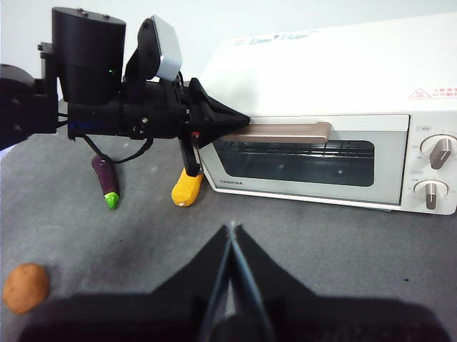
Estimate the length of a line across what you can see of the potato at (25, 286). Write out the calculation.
True size ≈ 7.2 cm
Edges: (13, 270), (38, 305)
Apparent size = sqrt((38 - 13)^2 + (305 - 270)^2) = 43 px
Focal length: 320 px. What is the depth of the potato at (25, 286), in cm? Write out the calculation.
Depth = focal length * true size / apparent size = 320 * 7.2 / 43 = 53.6 cm
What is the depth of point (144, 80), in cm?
32.2
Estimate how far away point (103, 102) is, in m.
0.322
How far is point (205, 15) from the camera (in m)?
0.745
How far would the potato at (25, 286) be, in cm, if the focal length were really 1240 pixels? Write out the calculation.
Depth = focal length * true size / apparent size = 1240 * 7.2 / 43 = 207.6 cm
